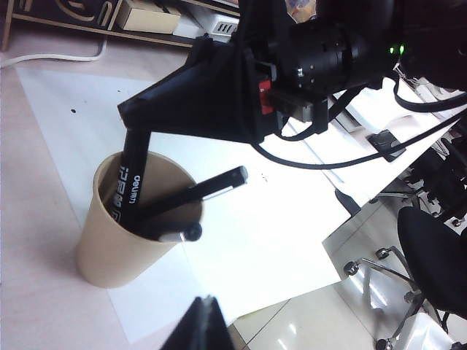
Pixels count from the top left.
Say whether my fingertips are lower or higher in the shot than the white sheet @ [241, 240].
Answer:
Lower
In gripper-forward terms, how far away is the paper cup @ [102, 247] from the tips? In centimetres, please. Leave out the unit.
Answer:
9.3
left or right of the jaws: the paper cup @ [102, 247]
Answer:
left
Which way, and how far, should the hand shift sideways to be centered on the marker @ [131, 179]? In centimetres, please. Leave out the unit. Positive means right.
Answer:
-6.2
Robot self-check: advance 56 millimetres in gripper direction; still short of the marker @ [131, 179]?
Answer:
Yes
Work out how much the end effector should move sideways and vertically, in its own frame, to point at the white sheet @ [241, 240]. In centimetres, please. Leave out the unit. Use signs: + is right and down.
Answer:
[0.9, 16.2]
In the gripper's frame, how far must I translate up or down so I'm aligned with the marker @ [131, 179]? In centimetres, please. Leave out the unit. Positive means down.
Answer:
2.7
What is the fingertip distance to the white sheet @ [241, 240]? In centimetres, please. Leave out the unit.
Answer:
27.6
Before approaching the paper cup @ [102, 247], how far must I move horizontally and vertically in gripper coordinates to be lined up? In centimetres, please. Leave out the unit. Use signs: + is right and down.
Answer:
[-7.6, 5.9]
